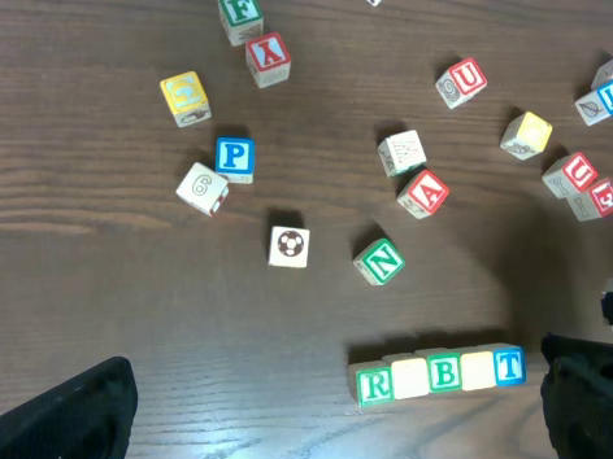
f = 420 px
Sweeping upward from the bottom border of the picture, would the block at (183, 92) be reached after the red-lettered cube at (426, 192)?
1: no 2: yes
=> 2
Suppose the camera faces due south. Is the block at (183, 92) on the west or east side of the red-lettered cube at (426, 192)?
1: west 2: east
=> 2
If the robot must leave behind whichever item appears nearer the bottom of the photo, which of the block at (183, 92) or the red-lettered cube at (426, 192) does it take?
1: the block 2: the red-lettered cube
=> 1
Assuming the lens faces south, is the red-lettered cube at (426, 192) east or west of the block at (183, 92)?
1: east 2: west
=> 2
